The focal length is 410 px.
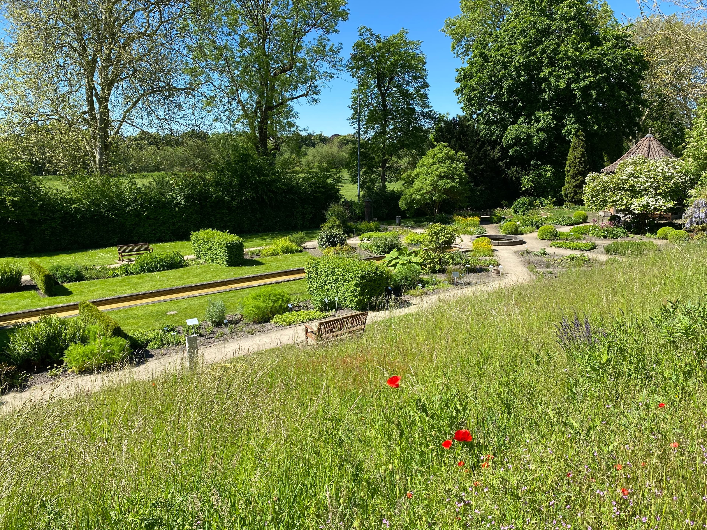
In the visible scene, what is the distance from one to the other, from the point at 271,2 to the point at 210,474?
3323 cm

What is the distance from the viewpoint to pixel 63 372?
7.39m

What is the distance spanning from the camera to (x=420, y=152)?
36.7m

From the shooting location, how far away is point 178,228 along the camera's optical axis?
23172 mm

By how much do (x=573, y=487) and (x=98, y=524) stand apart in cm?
216

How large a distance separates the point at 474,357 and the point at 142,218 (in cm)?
2183

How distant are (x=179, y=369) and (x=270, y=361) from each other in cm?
110

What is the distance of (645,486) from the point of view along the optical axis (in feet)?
5.93

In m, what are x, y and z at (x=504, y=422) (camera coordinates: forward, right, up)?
(2.50, 0.93, -0.96)

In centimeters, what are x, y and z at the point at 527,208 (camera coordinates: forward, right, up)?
(2983, 1272, 410)

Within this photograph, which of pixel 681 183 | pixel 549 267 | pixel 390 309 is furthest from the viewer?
pixel 681 183

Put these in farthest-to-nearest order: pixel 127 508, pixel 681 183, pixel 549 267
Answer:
1. pixel 681 183
2. pixel 549 267
3. pixel 127 508

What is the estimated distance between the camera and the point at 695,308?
3.63 meters

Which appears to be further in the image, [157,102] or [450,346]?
[157,102]

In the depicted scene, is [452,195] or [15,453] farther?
[452,195]

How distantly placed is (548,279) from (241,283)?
9.50m

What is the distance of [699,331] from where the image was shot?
129 inches

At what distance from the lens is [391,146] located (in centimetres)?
3472

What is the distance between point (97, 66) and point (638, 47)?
3551cm

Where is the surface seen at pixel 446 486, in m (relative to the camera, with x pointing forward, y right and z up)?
(1.93, 0.44, -1.05)

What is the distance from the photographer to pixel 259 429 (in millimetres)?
2795

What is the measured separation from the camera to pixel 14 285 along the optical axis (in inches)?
515

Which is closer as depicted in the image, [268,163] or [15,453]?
[15,453]
